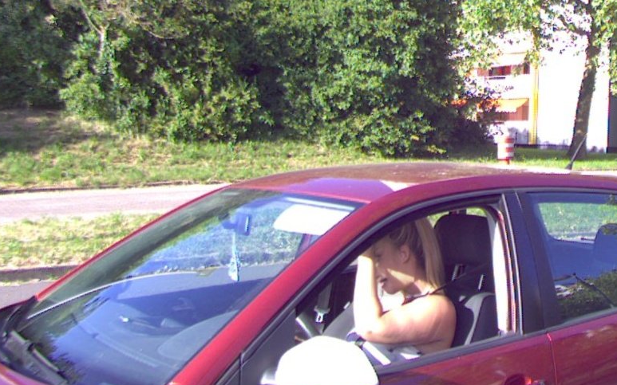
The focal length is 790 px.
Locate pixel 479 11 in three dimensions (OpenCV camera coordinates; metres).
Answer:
(4.60, -4.72, 20.81)

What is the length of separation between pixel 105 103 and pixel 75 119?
2.58 ft

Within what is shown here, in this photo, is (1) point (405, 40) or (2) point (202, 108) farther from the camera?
(1) point (405, 40)

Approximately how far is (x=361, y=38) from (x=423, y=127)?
302 cm

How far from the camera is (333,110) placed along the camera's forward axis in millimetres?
22051

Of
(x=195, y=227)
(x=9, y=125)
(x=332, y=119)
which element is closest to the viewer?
(x=195, y=227)

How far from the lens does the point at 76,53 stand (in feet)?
66.0

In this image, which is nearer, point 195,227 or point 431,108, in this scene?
point 195,227

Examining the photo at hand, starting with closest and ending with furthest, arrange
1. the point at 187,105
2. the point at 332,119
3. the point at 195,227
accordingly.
the point at 195,227
the point at 187,105
the point at 332,119

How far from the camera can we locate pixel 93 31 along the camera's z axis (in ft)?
66.9

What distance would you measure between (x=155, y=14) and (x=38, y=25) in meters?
2.68

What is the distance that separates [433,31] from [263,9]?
4951 millimetres

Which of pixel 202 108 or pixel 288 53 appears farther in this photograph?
pixel 288 53

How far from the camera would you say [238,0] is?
872 inches

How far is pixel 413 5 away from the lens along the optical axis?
2317cm

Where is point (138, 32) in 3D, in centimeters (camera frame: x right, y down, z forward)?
(-419, -390, 2070)

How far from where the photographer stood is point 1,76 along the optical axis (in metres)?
20.2

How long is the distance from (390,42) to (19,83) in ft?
31.5

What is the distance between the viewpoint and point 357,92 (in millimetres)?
22046

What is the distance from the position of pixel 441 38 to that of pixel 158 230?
21.2 meters

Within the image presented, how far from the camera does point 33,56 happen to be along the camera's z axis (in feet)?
67.4

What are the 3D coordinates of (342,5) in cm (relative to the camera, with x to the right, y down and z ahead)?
(99, -509, 2231)

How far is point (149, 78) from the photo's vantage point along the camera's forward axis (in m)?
20.8
